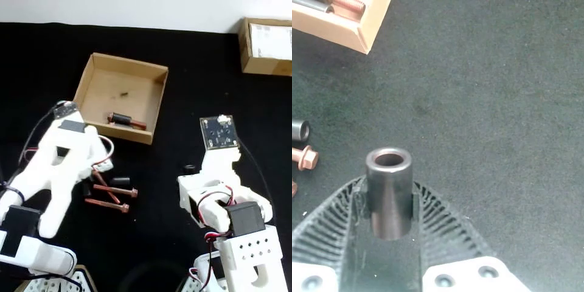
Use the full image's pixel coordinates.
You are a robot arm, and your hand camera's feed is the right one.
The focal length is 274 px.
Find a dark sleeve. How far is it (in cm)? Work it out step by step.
Position in the image: (387, 183)
Opposite edges: (388, 147), (392, 240)
Size in pixels = √((392 - 388)² + (240 - 147)²) = 93 px
True size ≈ 4.2 cm
Distance = focal length × true size / size in pixels = 274 × 4.2 / 93 = 12.4 cm
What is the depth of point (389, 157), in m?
0.126
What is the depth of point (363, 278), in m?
0.216
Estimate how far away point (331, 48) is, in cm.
23.9
